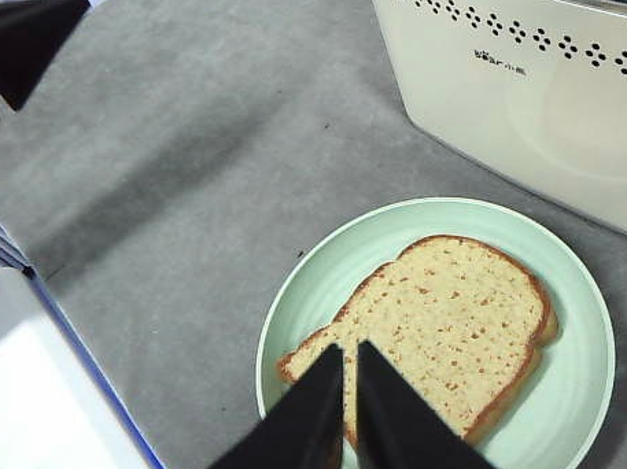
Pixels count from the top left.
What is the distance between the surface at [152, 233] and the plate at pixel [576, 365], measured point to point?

About 12.9 in.

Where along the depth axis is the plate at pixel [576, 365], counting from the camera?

About 13.1 in.

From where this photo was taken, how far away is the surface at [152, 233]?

About 19.7 in.

